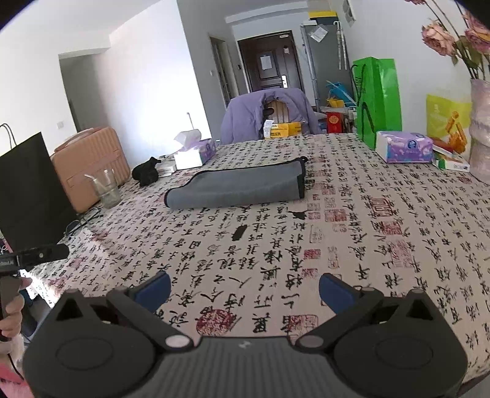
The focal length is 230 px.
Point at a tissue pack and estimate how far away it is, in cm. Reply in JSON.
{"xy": [191, 158], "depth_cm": 71.9}
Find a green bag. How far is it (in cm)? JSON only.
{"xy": [375, 76], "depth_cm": 44.7}
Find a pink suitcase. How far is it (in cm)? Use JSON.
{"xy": [94, 151], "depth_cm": 65.0}
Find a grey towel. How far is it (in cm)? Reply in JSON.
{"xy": [225, 184], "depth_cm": 52.2}
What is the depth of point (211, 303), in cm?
25.8
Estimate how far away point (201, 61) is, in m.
2.671
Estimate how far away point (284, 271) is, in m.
0.277
